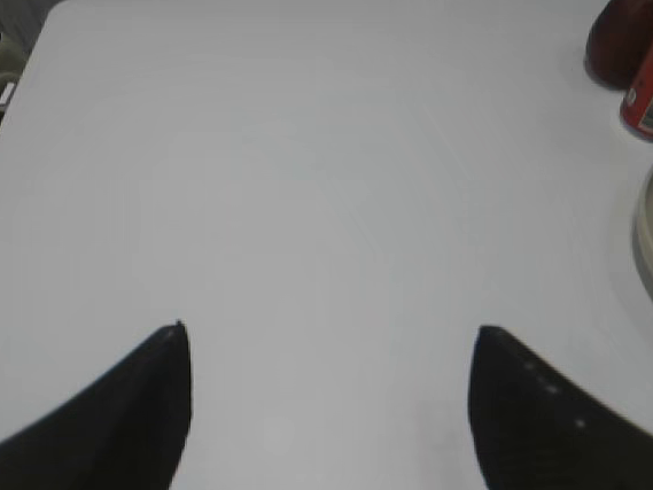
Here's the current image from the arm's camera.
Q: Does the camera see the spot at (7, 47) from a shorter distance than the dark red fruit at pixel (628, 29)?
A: No.
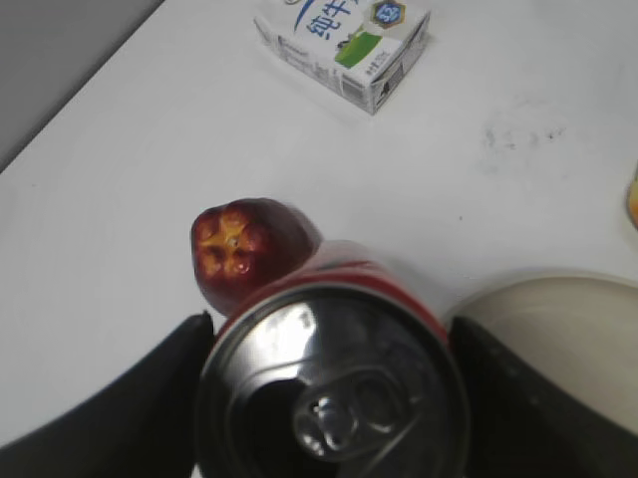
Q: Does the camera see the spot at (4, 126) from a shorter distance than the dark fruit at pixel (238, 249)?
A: No.
